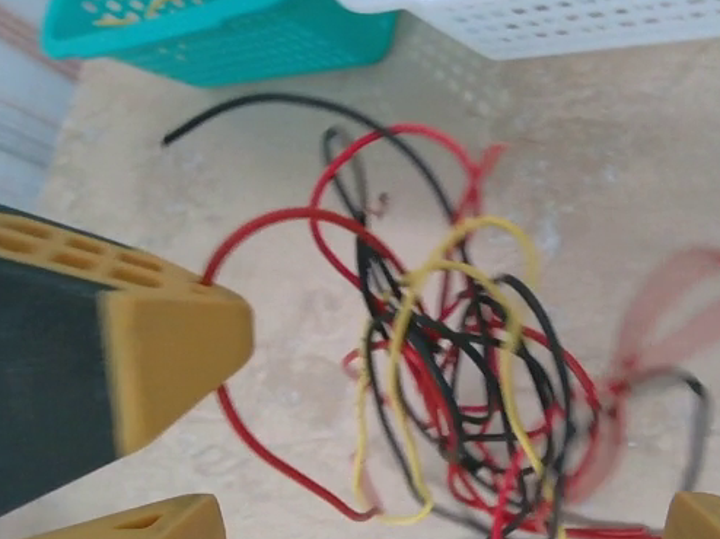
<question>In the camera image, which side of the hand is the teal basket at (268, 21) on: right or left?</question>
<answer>left</answer>
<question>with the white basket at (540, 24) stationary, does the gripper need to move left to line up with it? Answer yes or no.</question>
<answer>no</answer>
